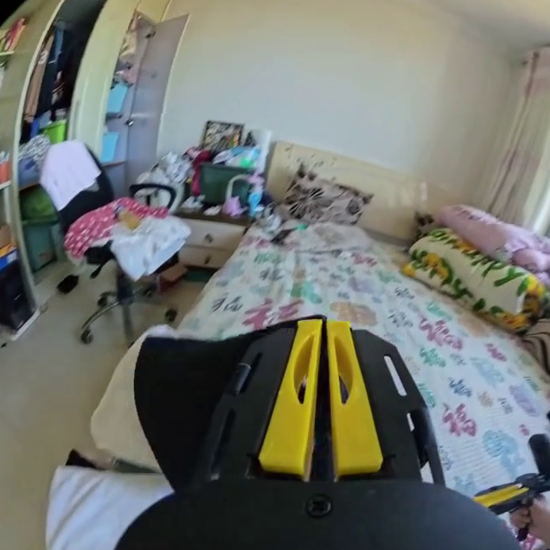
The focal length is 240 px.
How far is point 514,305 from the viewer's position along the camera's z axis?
2.667 ft

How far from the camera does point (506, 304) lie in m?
0.849

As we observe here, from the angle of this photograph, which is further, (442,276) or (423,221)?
(423,221)

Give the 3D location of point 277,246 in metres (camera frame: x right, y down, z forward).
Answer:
(0.010, -0.168, 1.423)

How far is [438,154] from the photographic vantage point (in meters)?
1.755

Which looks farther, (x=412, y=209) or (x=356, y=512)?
(x=412, y=209)

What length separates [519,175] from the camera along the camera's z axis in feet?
3.893

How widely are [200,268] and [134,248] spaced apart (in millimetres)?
905

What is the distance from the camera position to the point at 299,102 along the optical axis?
179.6cm

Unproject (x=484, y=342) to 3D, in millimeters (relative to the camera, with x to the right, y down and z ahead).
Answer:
(930, 275, 788)

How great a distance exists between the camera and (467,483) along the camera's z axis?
0.275 m

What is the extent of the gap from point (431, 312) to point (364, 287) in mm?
344

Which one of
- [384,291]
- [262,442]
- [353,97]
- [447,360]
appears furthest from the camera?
[353,97]

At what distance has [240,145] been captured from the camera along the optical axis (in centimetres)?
194.6

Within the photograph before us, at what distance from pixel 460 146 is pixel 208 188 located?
2206mm

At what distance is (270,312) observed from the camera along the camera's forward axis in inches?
31.66

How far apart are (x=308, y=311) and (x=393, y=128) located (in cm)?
189.7

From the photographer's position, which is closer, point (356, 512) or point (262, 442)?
point (356, 512)

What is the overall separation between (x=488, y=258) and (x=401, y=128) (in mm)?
1368

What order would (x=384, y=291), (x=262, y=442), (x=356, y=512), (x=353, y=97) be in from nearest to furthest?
(x=356, y=512)
(x=262, y=442)
(x=384, y=291)
(x=353, y=97)

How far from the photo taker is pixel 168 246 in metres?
1.109

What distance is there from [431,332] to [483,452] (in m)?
0.526

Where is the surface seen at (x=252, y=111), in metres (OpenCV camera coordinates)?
(-0.244, -1.390, 1.878)
